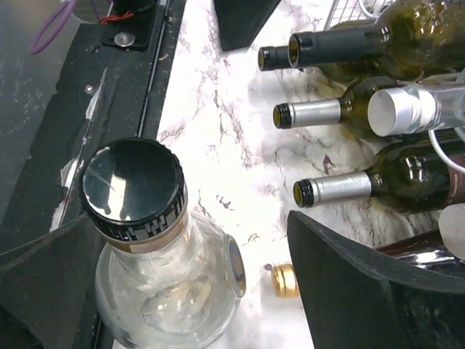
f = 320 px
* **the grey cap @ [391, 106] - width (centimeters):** 3
